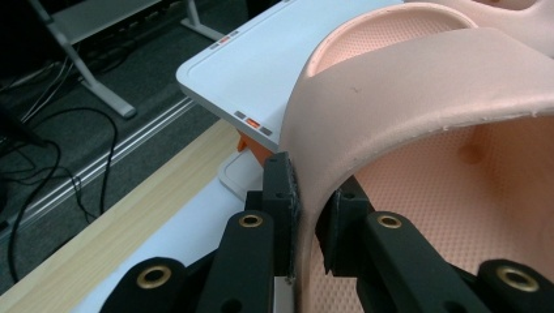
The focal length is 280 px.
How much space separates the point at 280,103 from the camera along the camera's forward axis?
0.722 feet

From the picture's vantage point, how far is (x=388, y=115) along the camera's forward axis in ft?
0.251

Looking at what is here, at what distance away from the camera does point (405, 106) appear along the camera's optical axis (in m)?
0.076

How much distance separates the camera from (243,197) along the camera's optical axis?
0.356 meters

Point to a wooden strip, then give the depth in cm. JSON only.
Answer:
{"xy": [111, 228], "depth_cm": 37.3}

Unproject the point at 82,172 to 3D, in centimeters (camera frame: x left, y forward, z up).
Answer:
(85.7, 124.4, -7.1)

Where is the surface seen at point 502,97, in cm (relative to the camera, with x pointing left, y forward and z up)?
(-5.6, 7.0, 1.5)

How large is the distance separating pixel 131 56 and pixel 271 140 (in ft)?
6.151

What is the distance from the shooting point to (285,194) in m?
0.081

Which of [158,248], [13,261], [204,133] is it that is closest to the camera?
[158,248]

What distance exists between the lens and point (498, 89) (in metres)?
0.072

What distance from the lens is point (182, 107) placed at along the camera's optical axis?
4.763 ft

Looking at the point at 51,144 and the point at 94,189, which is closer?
the point at 94,189

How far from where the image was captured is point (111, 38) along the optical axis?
1.854 meters

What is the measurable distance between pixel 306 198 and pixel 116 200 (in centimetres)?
127.8

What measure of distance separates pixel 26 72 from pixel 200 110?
1.150 metres

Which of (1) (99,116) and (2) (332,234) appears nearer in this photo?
(2) (332,234)

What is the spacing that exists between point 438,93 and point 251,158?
32.5 cm
